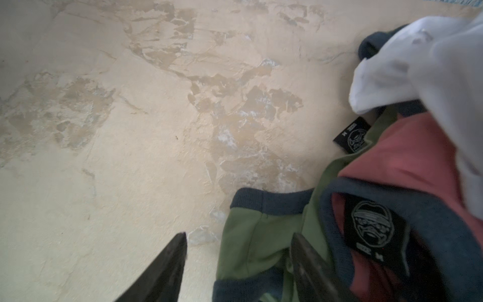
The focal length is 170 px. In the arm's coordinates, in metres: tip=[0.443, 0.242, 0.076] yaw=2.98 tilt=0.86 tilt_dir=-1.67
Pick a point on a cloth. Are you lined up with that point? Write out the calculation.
Cloth: pixel (251, 235)
Spot straight below the gripper: (239, 241)
Error right in the picture ≈ 0.009 m
Error up in the picture ≈ 0.003 m
Picture right, in the arm's axes = (cos(yaw), sin(yaw)) = (cos(2.98), sin(2.98)) = (-0.987, 0.161)
Picture up, in the arm's axes = (-sin(yaw), cos(yaw)) = (-0.161, -0.987)
Move = error right × picture right + error up × picture up = 0.009 × (-0.987, 0.161) + 0.003 × (-0.161, -0.987) = (-0.009, -0.002) m
New position = tip + move = (0.443, 0.242) + (-0.009, -0.002) = (0.434, 0.240) m
Distance to move = √((-0.009)² + (-0.002)²) = 0.009 m
Lined up (within 0.02 m)? 0.009 < 0.02, so yes
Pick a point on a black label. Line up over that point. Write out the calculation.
Black label: pixel (353, 136)
Spot straight below the gripper: (239, 241)
Error right in the picture ≈ 0.111 m
Error up in the picture ≈ 0.084 m
Picture right, in the arm's axes = (cos(yaw), sin(yaw)) = (cos(2.98), sin(2.98)) = (-0.987, 0.161)
Picture up, in the arm's axes = (-sin(yaw), cos(yaw)) = (-0.161, -0.987)
Move = error right × picture right + error up × picture up = 0.111 × (-0.987, 0.161) + 0.084 × (-0.161, -0.987) = (-0.123, -0.065) m
New position = tip + move = (0.443, 0.242) + (-0.123, -0.065) = (0.320, 0.177) m
Distance to move = √((-0.123)² + (-0.065)²) = 0.139 m
Lined up before moving (within 0.02 m)? 0.139 ≥ 0.02, so no
